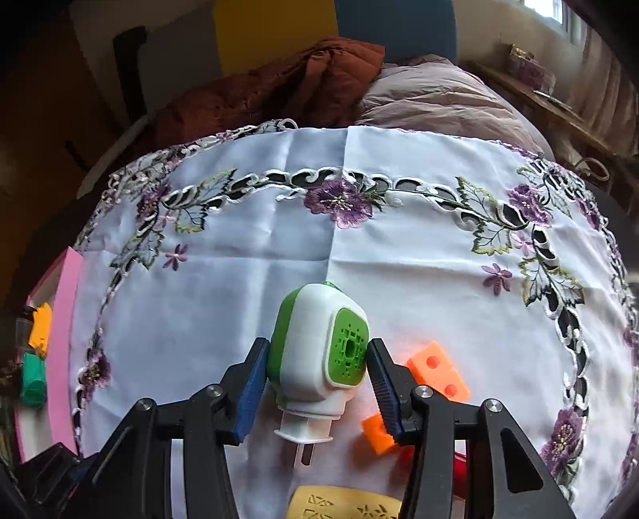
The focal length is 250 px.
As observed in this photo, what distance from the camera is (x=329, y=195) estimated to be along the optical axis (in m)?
0.204

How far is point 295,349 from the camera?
98 millimetres

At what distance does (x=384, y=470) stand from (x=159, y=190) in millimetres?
355

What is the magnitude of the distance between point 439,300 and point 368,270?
0.176ft

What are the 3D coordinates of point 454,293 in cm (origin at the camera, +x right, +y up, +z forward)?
(9.4, -1.0, 15.1)

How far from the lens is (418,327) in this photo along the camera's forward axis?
0.144 m

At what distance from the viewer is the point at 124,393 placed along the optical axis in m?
0.132

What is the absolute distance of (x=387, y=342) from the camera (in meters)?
0.141

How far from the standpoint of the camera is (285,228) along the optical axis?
0.190 m

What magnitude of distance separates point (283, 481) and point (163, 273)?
18.3cm

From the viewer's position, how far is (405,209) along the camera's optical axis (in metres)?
0.189

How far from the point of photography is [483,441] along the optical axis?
0.172ft

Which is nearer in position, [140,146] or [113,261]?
[113,261]

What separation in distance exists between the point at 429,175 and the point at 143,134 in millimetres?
989

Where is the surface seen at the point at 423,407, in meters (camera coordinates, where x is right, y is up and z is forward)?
(0.036, -0.043, 0.070)

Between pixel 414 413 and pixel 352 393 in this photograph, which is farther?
pixel 352 393

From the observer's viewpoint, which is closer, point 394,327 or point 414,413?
point 414,413

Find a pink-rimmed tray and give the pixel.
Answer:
(66, 319)
